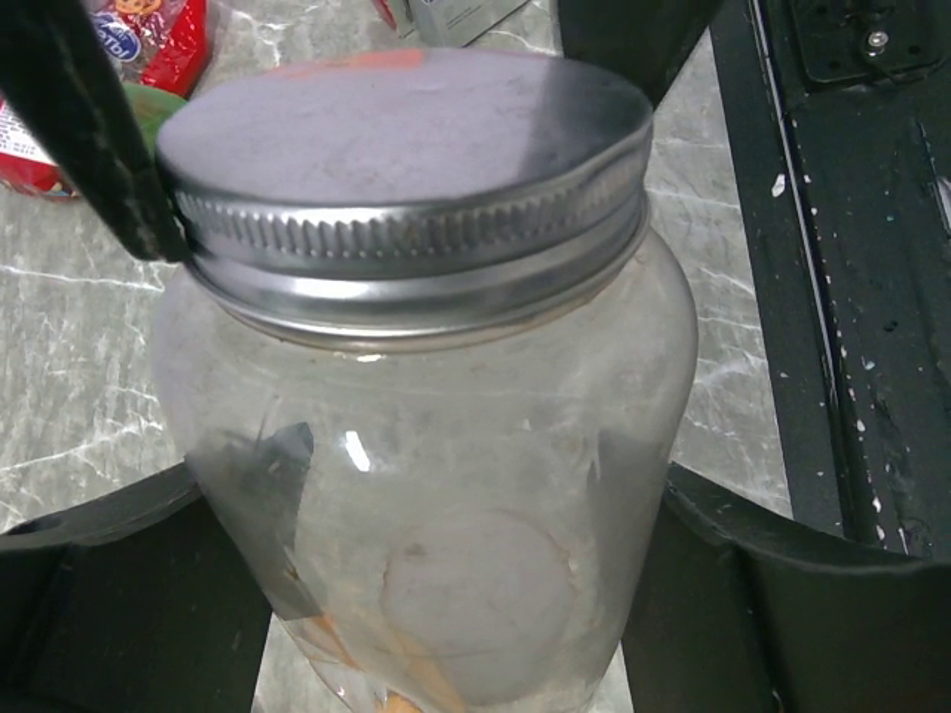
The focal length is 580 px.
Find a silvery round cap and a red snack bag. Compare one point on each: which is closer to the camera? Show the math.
Silvery round cap: at (404, 193), depth: about 4.9 cm
Red snack bag: at (153, 40), depth: about 44.4 cm
Compare the depths: 4.9 < 44.4
Answer: silvery round cap
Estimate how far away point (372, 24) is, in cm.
44.8
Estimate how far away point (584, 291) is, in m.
0.060
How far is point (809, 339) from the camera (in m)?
0.313
